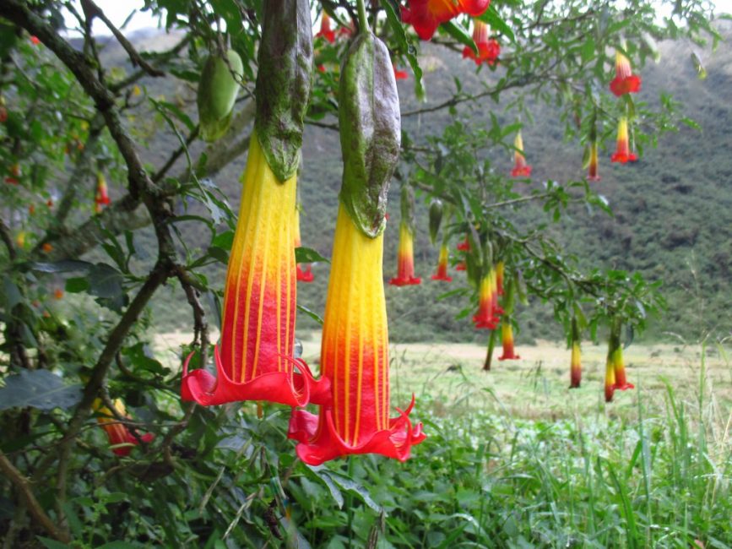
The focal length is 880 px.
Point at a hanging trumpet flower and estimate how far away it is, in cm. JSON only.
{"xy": [360, 274], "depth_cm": 45.6}
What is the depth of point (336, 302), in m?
0.453
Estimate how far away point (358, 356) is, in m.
0.445
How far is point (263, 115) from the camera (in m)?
0.447
